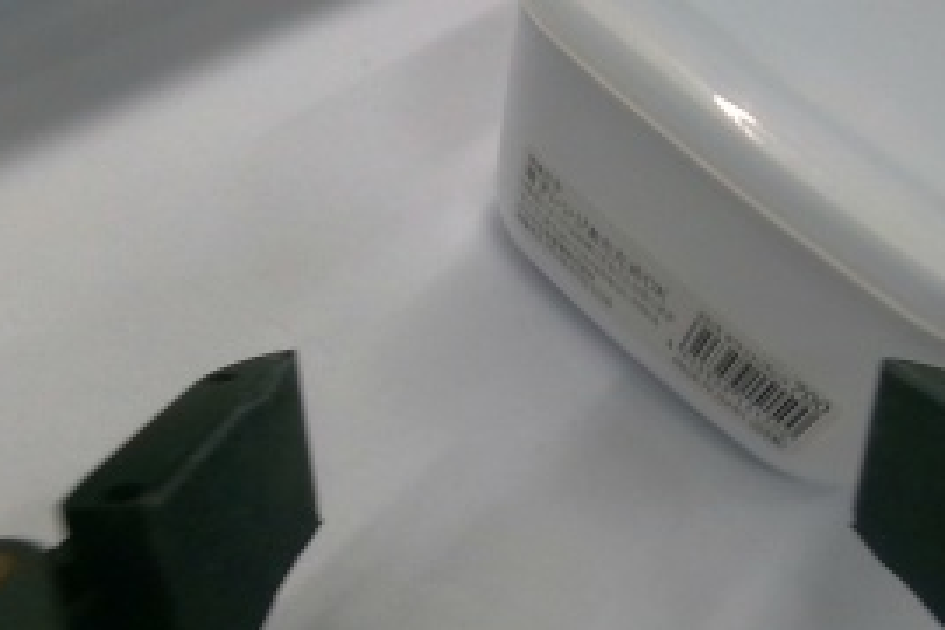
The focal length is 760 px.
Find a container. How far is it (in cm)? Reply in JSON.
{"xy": [827, 183], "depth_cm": 10.3}
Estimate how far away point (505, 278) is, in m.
0.16
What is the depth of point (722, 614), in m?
0.13
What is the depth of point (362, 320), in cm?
14.9
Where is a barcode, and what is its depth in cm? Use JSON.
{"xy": [775, 400], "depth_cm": 13.6}
